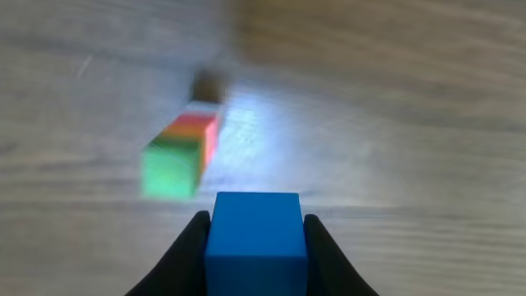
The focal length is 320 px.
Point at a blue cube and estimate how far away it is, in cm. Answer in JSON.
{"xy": [254, 255], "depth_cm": 7.5}
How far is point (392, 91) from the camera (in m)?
0.25
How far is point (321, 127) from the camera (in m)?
0.26
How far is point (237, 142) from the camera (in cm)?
26.3
